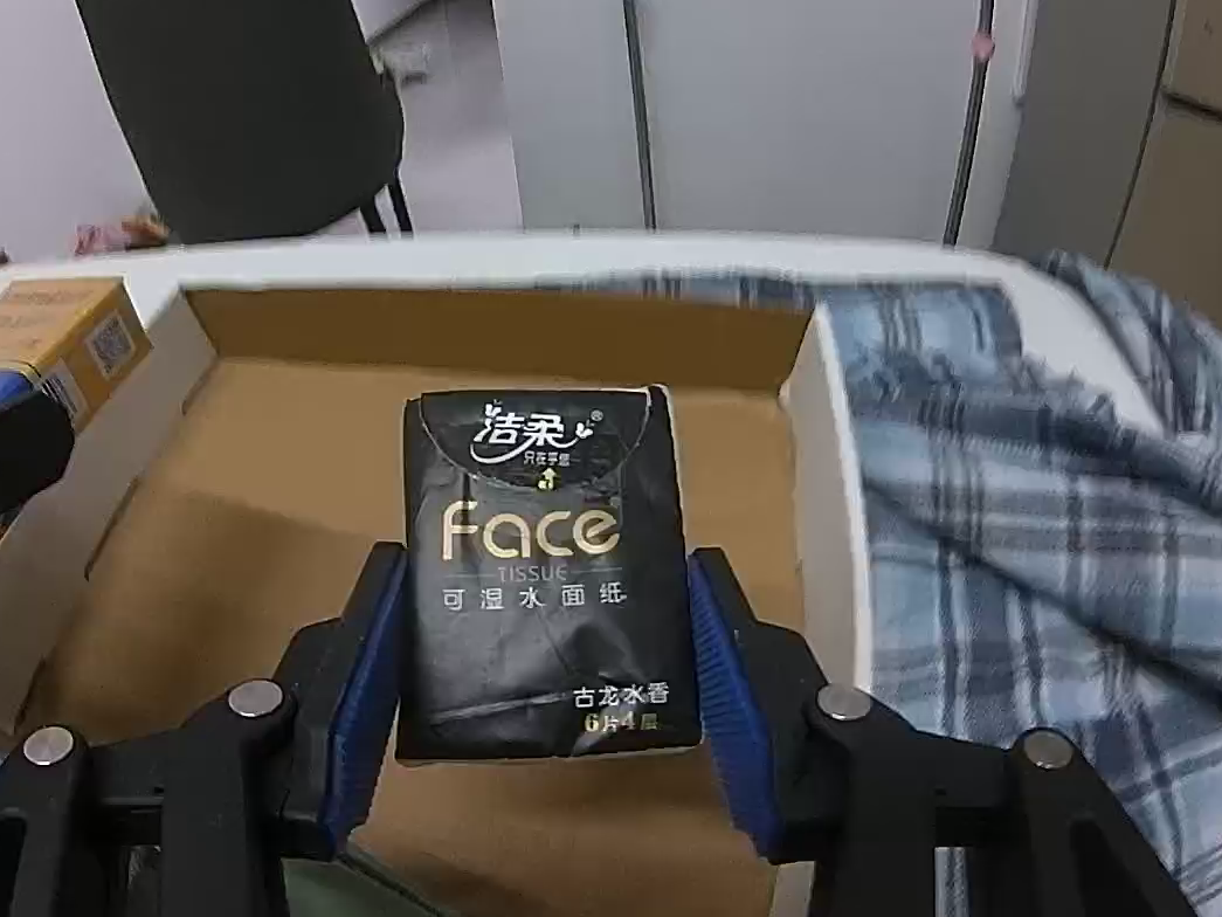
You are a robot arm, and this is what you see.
Of the pair the shallow cardboard box near (214, 518) and the black tissue pack, the one farther out is the shallow cardboard box.
The real-world width of the black tissue pack is close to 4.3 cm.
